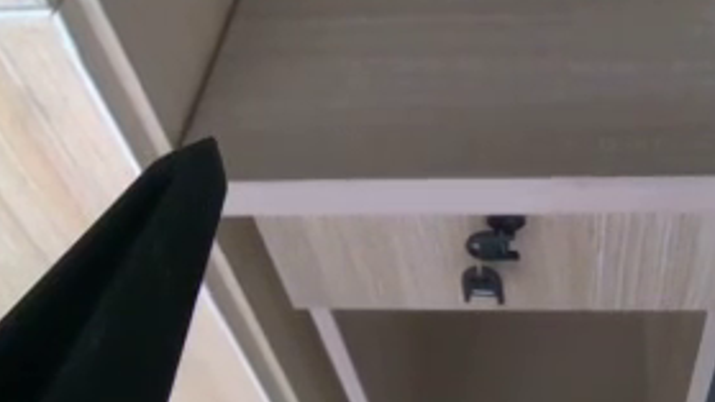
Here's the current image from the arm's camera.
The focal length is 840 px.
Straight-line distance, the key at (488, 254) to the spot at pixel (270, 70): 0.17 metres.
From where the picture was taken, the spot at pixel (108, 142) is about 0.45 metres away.
From the viewpoint of this photo, the spot at pixel (272, 364) is 0.64 metres away.
Along the camera's viewing axis, the key at (488, 254) is 0.47 metres out.
